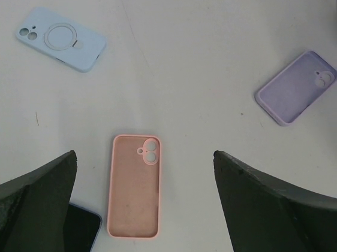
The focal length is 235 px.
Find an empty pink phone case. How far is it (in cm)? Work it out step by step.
Pixel: (134, 187)
Opposite edges: (132, 238), (136, 135)
Size in pixels = sqrt((136 - 132)**2 + (238 - 135)**2) = 103 px
Real size ~ 15.2 cm
Distance from the camera = focal length * real size / size in pixels = 235 * 15.2 / 103 = 34.7 cm
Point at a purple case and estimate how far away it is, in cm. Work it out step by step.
Pixel: (296, 87)
Opposite edges: (281, 70), (311, 103)
Size in pixels = sqrt((311 - 281)**2 + (103 - 70)**2) = 45 px
Real size ~ 7.5 cm
Distance from the camera = focal length * real size / size in pixels = 235 * 7.5 / 45 = 39.2 cm
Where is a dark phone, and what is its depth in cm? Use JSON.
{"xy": [76, 235], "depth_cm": 32.7}
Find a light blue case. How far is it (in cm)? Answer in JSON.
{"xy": [60, 38], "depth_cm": 40.6}
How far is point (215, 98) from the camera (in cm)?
39.6
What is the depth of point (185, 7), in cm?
44.1
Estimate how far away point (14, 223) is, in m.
0.080
